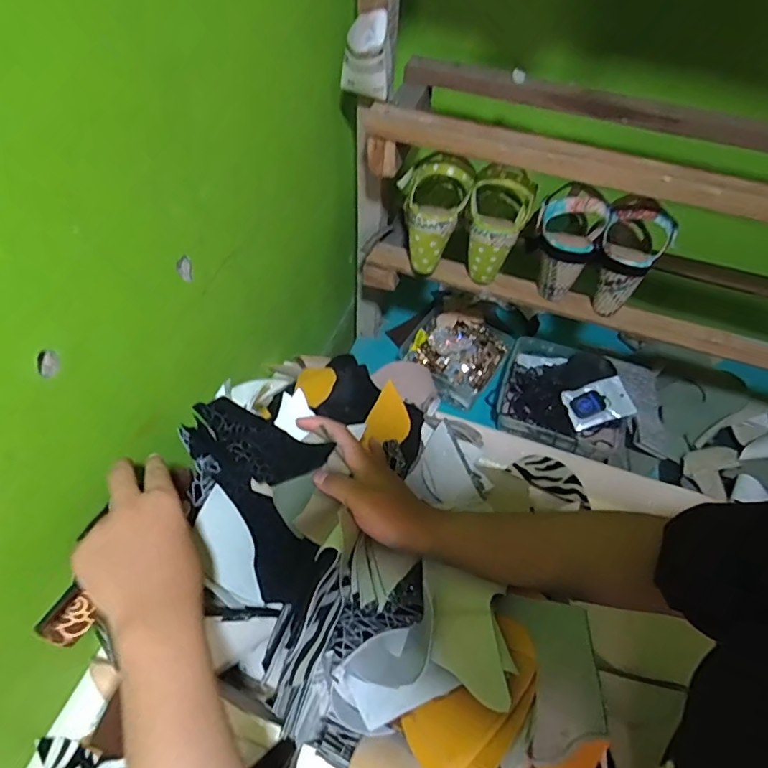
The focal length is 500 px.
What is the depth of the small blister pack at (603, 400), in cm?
81.0
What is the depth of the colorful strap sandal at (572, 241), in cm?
66.1
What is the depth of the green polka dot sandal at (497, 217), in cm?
66.0
